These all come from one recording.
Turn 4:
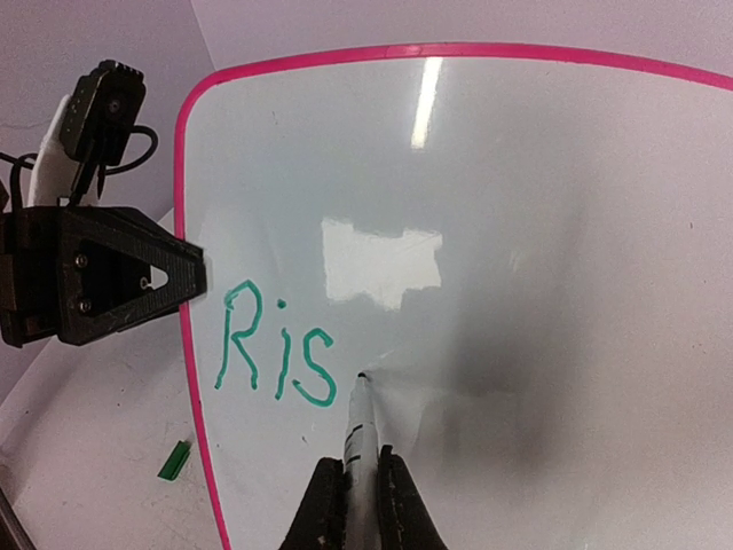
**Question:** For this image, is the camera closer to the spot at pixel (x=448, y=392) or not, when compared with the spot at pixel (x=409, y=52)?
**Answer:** no

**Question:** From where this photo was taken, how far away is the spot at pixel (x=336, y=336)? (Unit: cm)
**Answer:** 14 centimetres

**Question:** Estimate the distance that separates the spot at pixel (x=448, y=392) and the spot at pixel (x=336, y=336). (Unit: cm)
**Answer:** 5 centimetres

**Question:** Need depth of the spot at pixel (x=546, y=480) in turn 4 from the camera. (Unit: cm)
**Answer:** 13 centimetres

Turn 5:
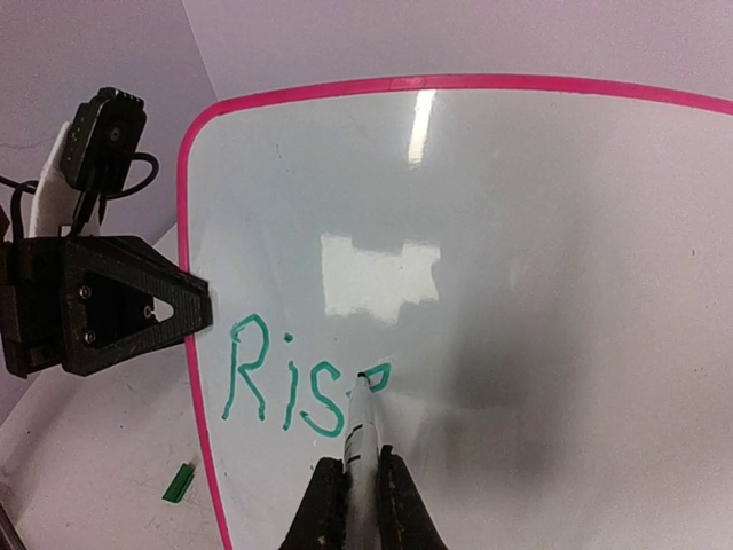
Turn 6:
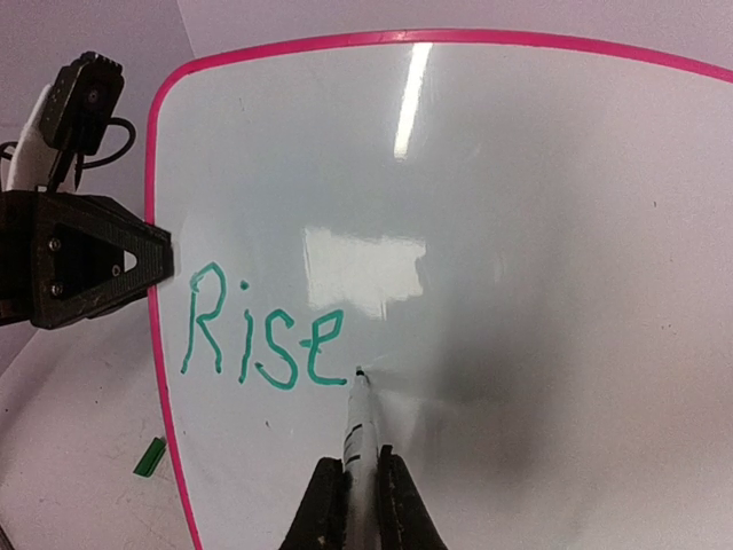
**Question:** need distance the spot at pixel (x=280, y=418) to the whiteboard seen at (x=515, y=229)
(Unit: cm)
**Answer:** 11 centimetres

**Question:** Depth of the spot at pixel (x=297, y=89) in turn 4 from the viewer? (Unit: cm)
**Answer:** 13 centimetres

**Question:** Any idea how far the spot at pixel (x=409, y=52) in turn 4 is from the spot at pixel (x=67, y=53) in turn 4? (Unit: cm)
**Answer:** 63 centimetres

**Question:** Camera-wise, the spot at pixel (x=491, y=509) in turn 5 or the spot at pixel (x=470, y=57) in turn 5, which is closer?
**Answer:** the spot at pixel (x=491, y=509) in turn 5

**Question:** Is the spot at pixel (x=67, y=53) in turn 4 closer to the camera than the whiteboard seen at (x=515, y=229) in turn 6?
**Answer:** no

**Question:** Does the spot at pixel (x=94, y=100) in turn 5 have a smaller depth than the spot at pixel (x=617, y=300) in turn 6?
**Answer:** no

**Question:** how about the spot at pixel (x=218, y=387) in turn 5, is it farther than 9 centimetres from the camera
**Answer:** yes

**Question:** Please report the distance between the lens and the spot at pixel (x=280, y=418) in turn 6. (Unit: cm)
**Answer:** 15 centimetres

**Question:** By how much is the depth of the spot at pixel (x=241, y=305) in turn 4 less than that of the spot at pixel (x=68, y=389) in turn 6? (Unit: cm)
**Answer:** 24 centimetres

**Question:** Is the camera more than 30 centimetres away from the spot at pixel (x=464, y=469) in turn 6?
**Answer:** no

